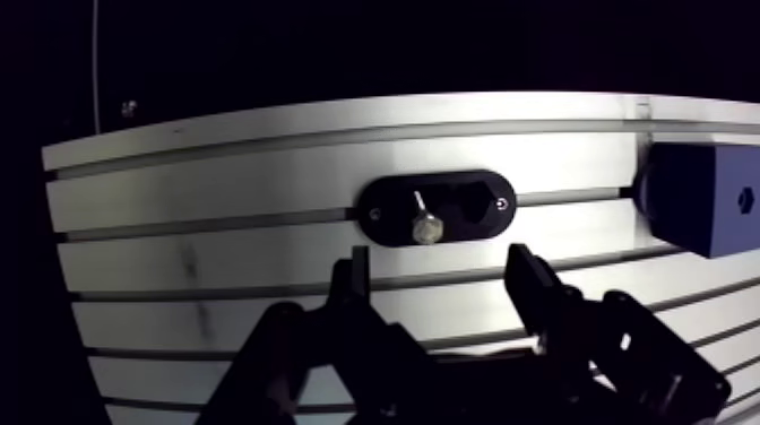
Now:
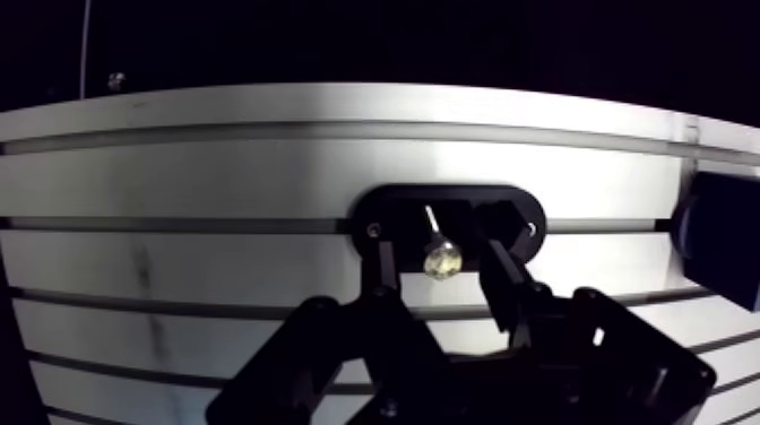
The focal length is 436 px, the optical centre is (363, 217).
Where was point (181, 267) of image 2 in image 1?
[223, 258]
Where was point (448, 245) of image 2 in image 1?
[430, 217]
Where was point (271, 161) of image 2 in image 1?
[291, 166]
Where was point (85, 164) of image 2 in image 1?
[134, 181]
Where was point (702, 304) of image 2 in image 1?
[674, 261]
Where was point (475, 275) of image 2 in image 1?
[464, 245]
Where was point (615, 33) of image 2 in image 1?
[566, 33]
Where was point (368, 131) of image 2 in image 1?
[367, 136]
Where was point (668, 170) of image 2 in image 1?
[625, 144]
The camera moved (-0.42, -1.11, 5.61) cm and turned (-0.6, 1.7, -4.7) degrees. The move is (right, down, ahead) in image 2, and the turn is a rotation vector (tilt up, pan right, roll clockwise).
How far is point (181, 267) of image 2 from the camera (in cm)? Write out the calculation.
Same point in image 1: (223, 258)
Lens distortion: too large to triangulate
Depth by eye: about 22.8 cm
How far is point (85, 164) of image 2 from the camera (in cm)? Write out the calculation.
Same point in image 1: (134, 181)
Lens distortion: too large to triangulate
Depth by eye: about 21.5 cm
